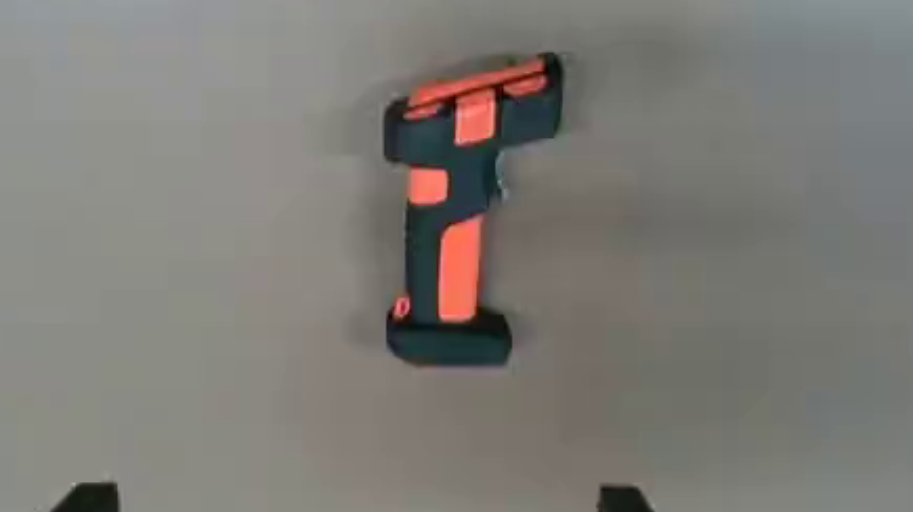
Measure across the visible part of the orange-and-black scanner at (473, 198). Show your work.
Physical span ≈ 17.9 cm
Edges: (473, 76), (473, 364)
Span in pixels = 364 − 76 = 288 px
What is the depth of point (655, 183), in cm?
51.7
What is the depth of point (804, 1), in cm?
48.4
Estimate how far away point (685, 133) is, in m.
0.507
